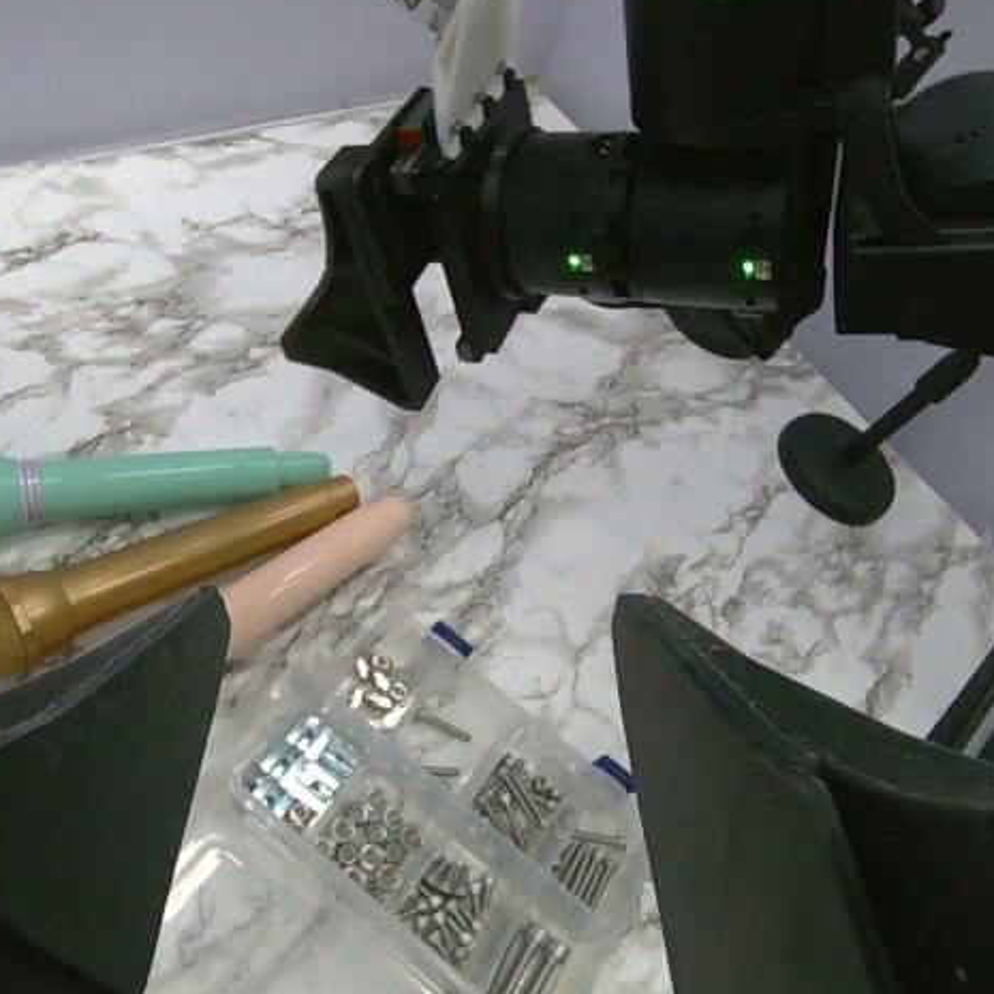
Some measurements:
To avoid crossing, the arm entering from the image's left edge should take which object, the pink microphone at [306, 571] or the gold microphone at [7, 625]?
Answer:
The gold microphone.
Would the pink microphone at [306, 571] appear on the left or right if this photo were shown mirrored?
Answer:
Right.
